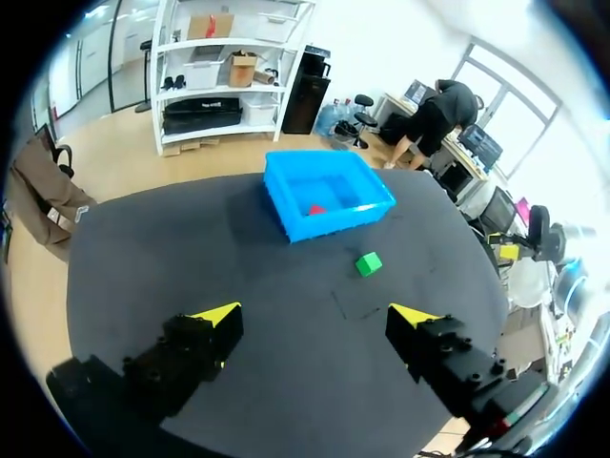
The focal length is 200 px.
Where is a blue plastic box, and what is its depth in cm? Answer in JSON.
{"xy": [331, 180], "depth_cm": 46.2}
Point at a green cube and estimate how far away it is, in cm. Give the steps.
Location: (369, 262)
Edges: (359, 270), (378, 257)
Apparent span = √((378 - 359)² + (270 - 257)²) = 23 px
True span ≈ 4.0 cm
Depth = focal length × true span / apparent span = 200 × 4.0 / 23 = 34.8 cm
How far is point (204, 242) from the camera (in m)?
0.286
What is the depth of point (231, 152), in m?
1.493
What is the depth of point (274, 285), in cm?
28.6
